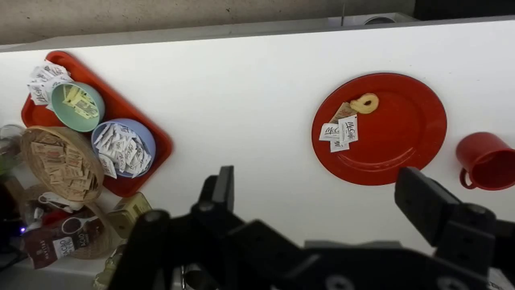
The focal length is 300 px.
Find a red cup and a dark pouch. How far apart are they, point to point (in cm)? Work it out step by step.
Red cup: pixel (476, 145), depth ≈ 57.1 cm
Dark pouch: pixel (42, 237), depth ≈ 87.8 cm
Gap in the image plane ≈ 109.9 cm
Depth gap = 87.8 - 57.1 = 30.7 cm
Distance = √(gap in the image plane² + depth gap²) = √(109.9² + 30.7²) = 114.1 cm
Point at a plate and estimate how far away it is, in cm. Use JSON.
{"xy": [406, 128], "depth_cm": 62.2}
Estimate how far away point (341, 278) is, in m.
0.07
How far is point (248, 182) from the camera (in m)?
0.78
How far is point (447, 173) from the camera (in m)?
0.66
